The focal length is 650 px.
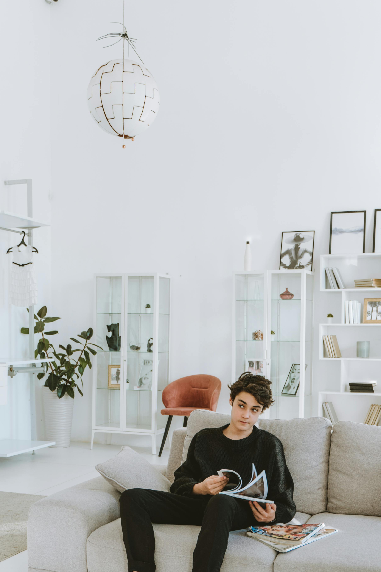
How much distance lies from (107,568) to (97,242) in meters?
4.61

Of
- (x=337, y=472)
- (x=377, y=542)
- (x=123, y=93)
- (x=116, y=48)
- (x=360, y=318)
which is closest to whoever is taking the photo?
(x=377, y=542)

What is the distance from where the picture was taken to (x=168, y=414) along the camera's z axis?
19.0 feet

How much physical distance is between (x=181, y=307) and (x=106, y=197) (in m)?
1.40

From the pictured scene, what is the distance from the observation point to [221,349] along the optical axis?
6.27 meters

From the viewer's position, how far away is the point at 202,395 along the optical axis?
19.6ft

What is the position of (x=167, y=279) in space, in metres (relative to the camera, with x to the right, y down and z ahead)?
(-0.23, -0.06, 6.44)

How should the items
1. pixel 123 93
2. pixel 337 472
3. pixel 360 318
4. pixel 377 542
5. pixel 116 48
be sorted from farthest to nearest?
pixel 116 48 → pixel 360 318 → pixel 123 93 → pixel 337 472 → pixel 377 542

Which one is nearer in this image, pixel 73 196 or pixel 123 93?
pixel 123 93

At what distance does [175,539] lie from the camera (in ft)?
8.16

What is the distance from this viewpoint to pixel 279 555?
7.81 feet

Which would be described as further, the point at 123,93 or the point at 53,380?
the point at 53,380

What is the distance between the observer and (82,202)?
6.90 metres

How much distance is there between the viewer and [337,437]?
3.00 meters

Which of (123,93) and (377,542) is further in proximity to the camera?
(123,93)

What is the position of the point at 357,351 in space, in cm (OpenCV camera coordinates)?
(145, 57, 564)

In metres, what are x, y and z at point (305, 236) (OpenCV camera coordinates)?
(1.05, -0.45, 6.00)

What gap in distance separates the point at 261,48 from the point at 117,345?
3.14 meters

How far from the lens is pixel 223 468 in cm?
273

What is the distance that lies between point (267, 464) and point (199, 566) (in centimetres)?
54

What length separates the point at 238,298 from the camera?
236 inches

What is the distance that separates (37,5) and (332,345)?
456 cm

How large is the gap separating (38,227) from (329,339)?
308 centimetres
